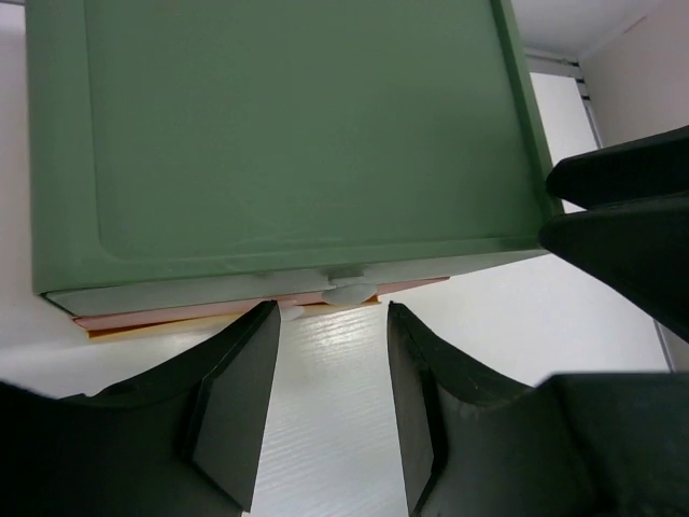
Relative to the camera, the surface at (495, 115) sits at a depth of 17.3 cm.
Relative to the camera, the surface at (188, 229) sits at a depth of 11.0 cm.
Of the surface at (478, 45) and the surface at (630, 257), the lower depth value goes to the surface at (630, 257).
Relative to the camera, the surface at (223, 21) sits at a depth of 12.4 cm.
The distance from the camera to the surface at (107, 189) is 10.2 cm.
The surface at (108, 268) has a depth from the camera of 9.9 cm.
